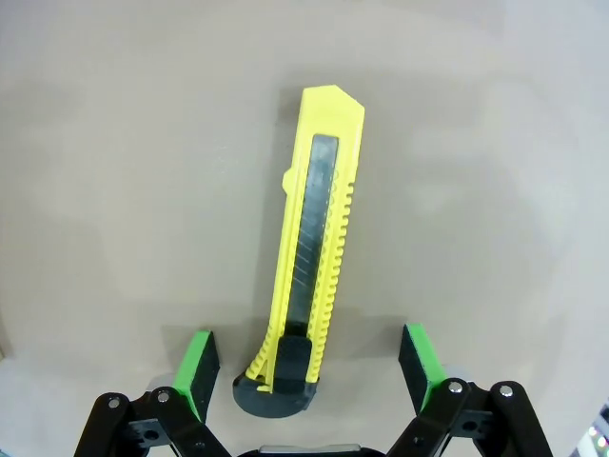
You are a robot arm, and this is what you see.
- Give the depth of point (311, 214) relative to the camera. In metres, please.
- 0.123 metres
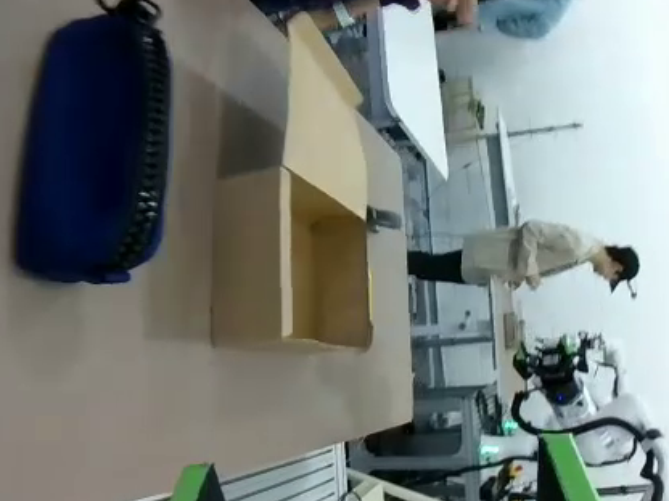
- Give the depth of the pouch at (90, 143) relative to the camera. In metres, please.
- 0.396 metres
